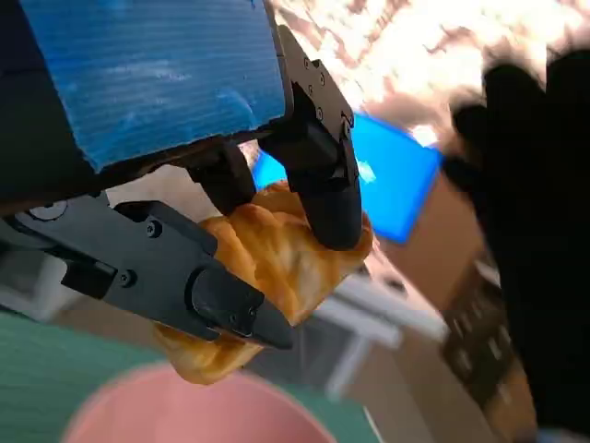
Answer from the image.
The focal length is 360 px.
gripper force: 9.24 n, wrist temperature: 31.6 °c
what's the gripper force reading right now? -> the gripper force is reading 9.24 n.
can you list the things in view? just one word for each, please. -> gripper, bread, bowl, screen
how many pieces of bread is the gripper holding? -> the gripper is holding one piece of bread.
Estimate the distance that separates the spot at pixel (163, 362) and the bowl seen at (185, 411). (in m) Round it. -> 0.17m
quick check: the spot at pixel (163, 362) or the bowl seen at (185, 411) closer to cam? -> the bowl seen at (185, 411)
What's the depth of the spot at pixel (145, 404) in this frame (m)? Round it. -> 0.27m
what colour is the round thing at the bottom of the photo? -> the round thing at the bottom is pink.
